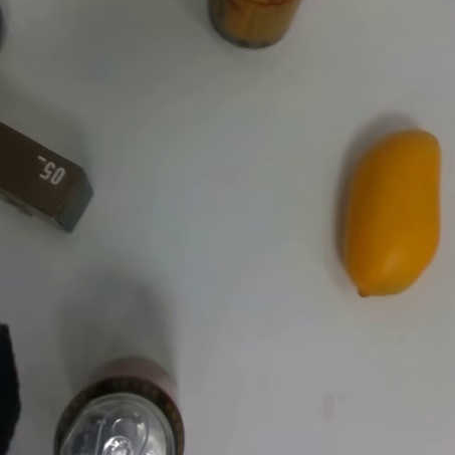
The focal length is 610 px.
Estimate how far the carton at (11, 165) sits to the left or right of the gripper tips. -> 13.7 cm left.
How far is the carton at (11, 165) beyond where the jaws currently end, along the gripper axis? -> About 24.0 cm.
